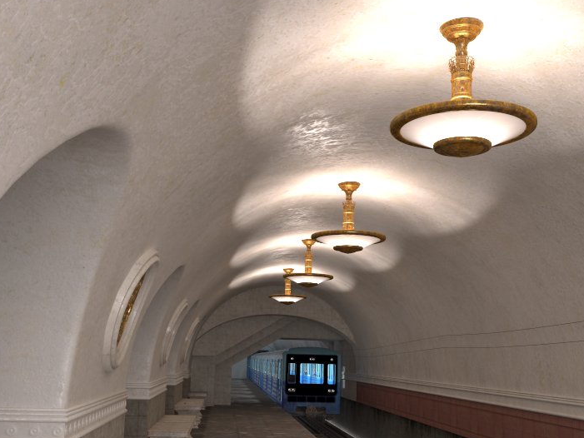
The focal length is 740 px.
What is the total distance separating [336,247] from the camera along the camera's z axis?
9.79 meters

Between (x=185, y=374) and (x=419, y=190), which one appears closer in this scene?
(x=419, y=190)

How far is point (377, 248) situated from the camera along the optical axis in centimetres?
1404

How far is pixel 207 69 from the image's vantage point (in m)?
4.45

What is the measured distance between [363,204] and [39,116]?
8.53m

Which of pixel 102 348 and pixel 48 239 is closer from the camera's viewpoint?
pixel 48 239

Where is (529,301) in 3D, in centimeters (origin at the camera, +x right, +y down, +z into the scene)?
(326, 113, 1009)

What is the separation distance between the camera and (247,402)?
2741 centimetres

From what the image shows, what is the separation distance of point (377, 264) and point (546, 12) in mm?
10465

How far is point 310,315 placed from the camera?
24068 millimetres

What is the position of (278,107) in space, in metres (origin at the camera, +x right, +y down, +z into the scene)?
(-0.11, -0.92, 6.19)

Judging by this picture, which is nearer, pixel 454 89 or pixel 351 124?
pixel 454 89

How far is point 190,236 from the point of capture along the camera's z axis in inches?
342

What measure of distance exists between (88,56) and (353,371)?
2323 cm

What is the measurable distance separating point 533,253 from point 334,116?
3.68 meters

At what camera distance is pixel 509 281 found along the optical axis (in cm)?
1040

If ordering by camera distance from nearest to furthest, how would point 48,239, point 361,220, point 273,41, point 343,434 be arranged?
point 273,41 < point 48,239 < point 361,220 < point 343,434

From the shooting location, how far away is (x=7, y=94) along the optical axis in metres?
2.63

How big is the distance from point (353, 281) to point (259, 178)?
1020cm

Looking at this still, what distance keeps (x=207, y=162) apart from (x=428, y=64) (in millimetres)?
2015

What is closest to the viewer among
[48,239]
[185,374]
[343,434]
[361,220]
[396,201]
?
[48,239]

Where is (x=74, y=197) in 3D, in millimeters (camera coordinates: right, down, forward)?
(-1433, -139, 4891)

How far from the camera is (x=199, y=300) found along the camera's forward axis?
1609cm
